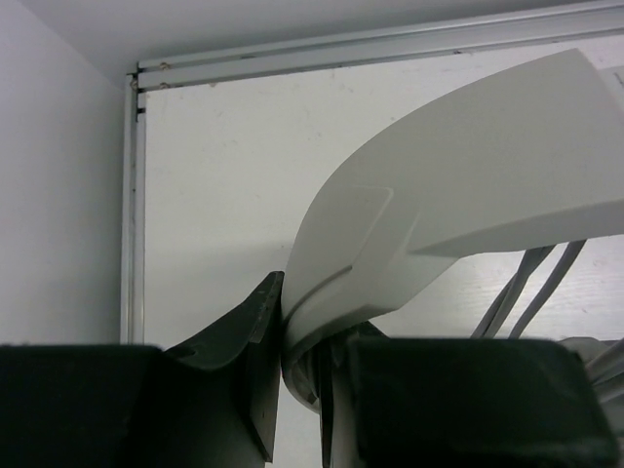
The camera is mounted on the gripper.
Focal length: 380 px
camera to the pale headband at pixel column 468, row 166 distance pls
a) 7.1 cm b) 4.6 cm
a
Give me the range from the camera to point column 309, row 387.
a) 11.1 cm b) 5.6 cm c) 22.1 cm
a
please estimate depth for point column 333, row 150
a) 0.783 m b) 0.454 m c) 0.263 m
b
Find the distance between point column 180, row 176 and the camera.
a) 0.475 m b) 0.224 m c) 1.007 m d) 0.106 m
a
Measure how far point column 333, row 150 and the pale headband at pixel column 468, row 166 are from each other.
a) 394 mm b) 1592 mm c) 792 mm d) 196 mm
a
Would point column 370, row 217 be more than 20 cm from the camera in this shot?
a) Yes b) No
b
